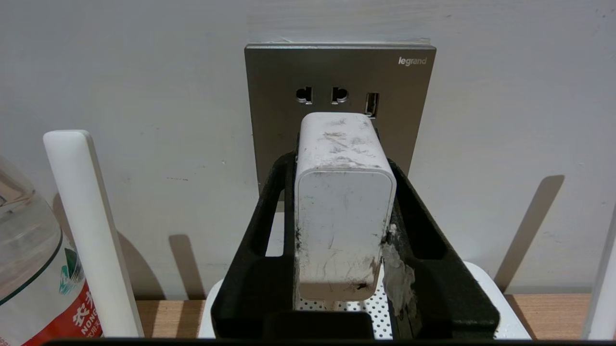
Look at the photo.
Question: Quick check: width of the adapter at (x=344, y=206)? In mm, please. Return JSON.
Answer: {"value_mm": 30}

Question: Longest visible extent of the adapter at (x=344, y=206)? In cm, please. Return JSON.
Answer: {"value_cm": 7.0}

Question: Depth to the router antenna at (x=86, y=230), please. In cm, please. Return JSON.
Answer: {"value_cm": 11.5}

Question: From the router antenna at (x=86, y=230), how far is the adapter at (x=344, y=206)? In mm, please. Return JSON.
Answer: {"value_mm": 96}

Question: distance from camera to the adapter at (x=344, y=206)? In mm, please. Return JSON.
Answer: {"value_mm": 94}

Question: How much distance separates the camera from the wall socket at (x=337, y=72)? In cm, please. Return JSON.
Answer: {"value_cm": 15.2}

